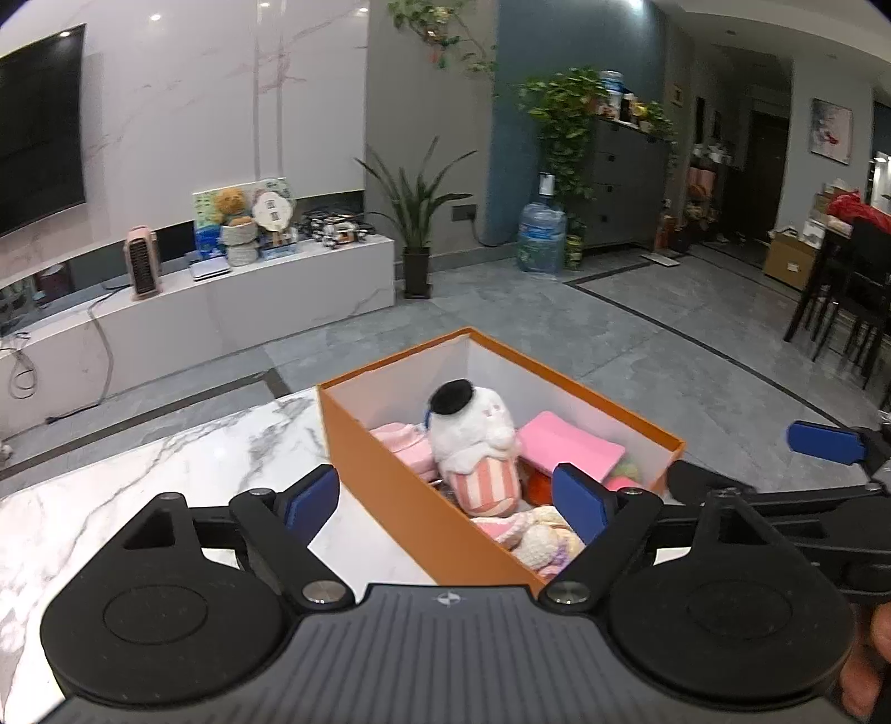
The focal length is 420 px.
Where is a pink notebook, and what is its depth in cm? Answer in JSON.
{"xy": [549, 438], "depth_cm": 39.1}
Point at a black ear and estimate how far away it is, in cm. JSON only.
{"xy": [456, 393], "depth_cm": 32.0}
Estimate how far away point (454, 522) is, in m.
0.271
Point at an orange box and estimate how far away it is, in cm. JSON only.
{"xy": [391, 390], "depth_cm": 46.1}
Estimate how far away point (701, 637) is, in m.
0.043
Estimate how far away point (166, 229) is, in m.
1.304
